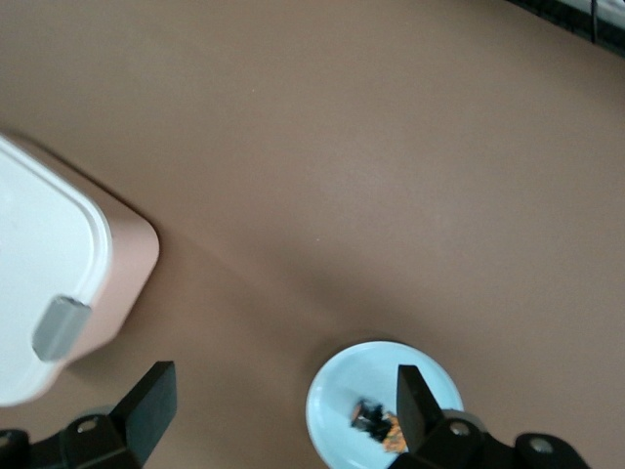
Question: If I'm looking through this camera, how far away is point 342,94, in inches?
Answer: 18.4

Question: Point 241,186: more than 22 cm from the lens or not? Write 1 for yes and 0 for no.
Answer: 1

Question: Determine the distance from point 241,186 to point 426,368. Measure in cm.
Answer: 32.2

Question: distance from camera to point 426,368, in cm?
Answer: 45.1

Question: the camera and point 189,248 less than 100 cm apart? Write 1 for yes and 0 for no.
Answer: 1

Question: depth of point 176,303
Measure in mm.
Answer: 509

